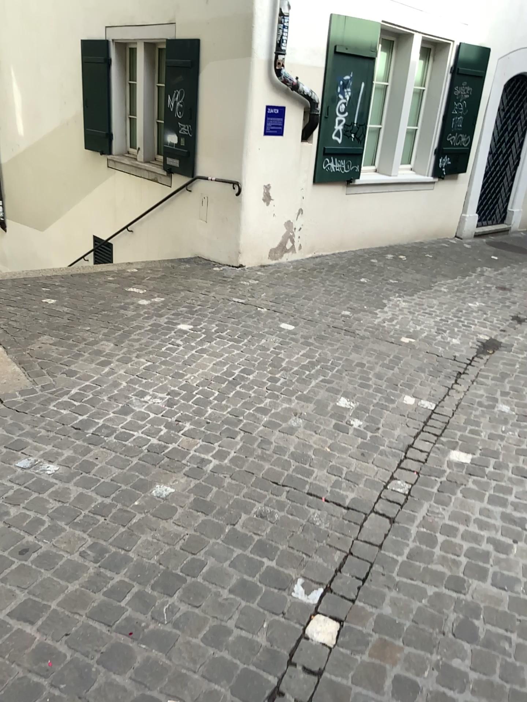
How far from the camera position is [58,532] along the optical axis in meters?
2.16

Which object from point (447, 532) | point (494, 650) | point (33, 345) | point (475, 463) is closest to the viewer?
point (494, 650)

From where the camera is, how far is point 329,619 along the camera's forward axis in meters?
1.90

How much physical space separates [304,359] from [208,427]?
1174mm

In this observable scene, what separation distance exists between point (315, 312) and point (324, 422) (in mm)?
1796

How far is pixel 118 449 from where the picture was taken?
109 inches

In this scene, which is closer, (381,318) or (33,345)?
(33,345)

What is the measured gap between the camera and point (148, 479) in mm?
2551

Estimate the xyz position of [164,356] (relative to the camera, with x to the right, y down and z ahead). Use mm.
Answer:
(-643, 87, 3826)

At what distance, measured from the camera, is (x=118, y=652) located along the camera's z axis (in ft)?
5.59

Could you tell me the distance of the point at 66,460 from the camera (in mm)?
2627

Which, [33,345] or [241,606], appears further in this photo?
[33,345]

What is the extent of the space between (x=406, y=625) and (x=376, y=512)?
0.63 metres

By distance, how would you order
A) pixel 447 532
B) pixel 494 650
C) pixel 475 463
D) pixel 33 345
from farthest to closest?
1. pixel 33 345
2. pixel 475 463
3. pixel 447 532
4. pixel 494 650

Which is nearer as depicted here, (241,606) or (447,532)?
(241,606)

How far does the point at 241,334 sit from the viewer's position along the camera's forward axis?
14.0ft

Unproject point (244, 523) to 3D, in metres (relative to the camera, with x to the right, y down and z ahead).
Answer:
(-0.07, 0.73, 2.34)

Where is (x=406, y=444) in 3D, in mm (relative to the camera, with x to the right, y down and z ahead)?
(767, 539, 3105)

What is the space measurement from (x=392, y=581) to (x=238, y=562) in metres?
0.56

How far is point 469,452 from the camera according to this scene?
120 inches

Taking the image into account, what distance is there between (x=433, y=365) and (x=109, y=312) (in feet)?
8.16

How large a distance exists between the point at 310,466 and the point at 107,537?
1.04 meters

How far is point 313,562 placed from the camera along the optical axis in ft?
7.12
